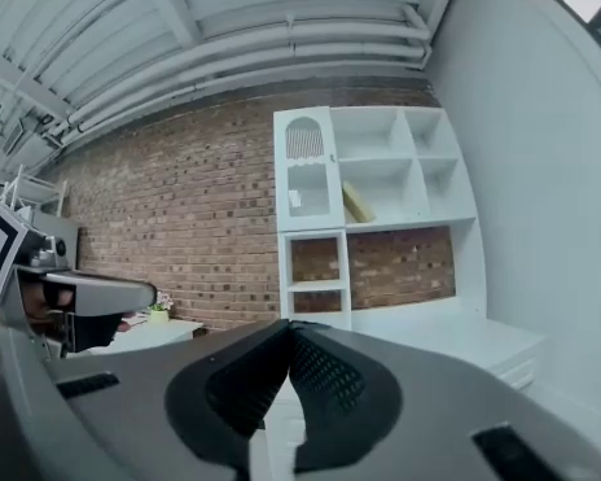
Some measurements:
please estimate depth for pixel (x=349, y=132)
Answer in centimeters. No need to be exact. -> 110
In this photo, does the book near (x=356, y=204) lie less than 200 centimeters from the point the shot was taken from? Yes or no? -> yes
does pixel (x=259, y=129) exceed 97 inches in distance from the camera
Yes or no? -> no
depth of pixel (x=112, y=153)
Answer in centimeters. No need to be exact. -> 138
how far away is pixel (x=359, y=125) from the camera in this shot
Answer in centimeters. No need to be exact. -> 103
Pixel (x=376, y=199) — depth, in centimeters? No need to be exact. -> 110
